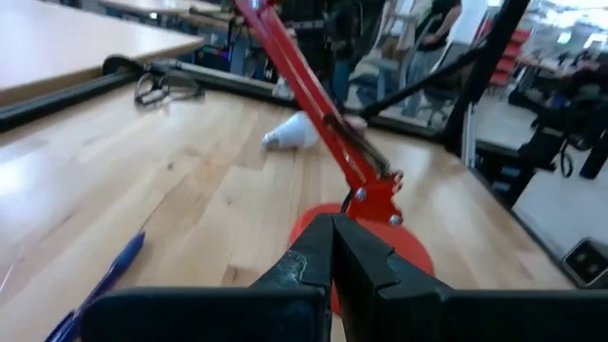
Input: Compute the depth of point (335,37) in camera coordinates.
Output: About 49.3 cm
Input: Which is nearer in depth, the blue pen at (104,281) or point (279,219)?
Output: The blue pen at (104,281)
Input: Is point (459,207) nearer to the camera than point (263,312), or the other way round?
Output: Point (263,312)
Input: Range to point (57,123)?
Output: About 43.5 cm
Input: If I'm looking through this camera, how far away is point (356,124)?
Output: About 62.0 cm
Input: Tell me how far into the scene point (253,64) sits, measured from the camera.
Output: About 245.3 cm
Input: Between point (459,207) and the blue pen at (104,281), what's the distance?
Output: About 48.0 cm
